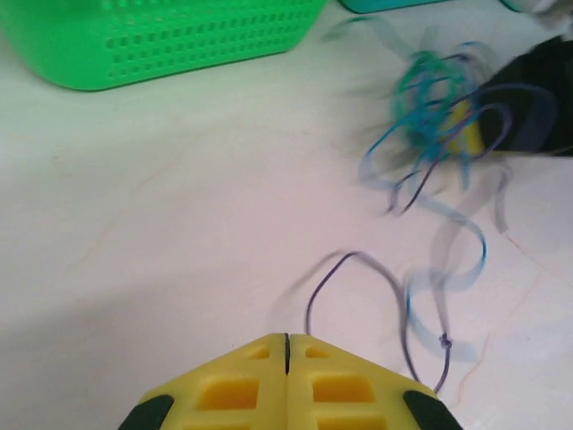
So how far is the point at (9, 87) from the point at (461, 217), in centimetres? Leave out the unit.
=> 29.1
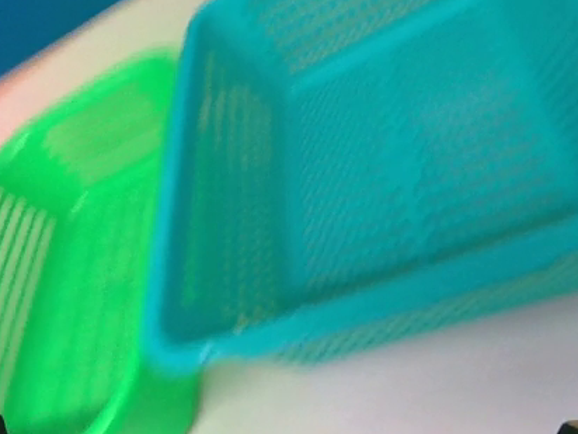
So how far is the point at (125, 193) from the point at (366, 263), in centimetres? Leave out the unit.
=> 30.6
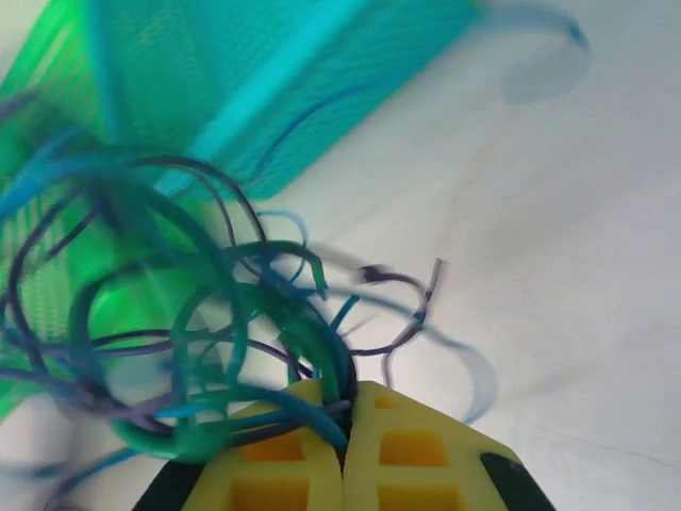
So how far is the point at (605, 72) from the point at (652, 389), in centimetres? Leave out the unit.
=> 14.7
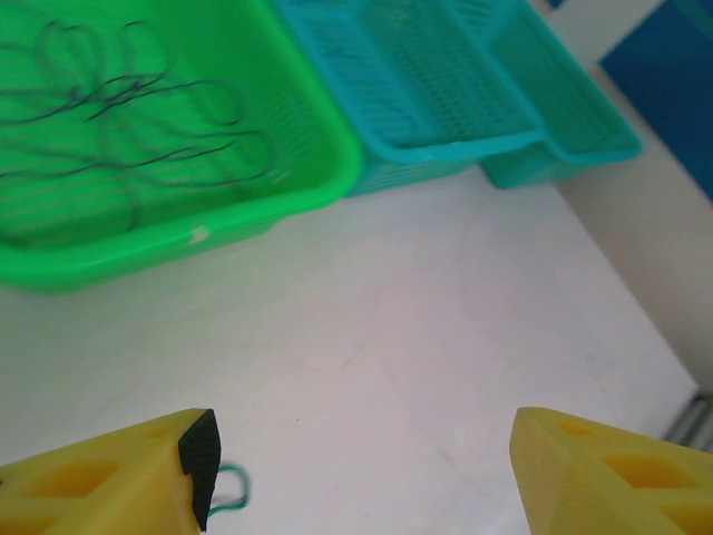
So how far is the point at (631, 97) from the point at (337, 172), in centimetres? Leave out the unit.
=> 55.1
